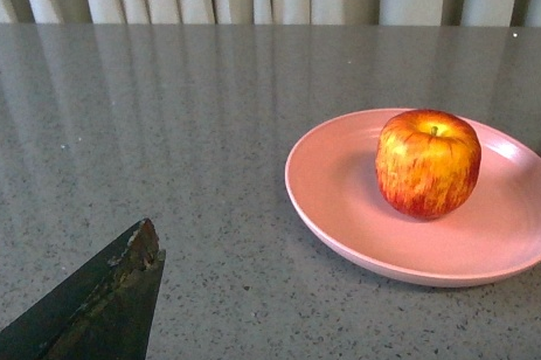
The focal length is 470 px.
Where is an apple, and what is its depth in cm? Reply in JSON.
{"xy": [429, 164], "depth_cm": 28.9}
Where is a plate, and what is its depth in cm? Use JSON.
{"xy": [339, 201], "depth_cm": 33.9}
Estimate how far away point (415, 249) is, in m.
0.297
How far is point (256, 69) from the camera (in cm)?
57.1
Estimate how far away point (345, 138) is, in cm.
39.8
